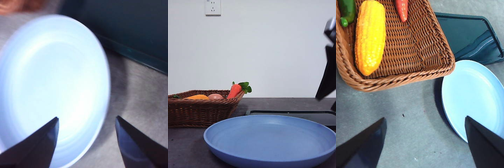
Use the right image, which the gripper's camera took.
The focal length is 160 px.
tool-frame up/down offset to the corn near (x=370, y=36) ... 4.9 cm up.
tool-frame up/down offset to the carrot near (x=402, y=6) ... 10.0 cm up.
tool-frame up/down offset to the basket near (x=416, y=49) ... 1.2 cm up.
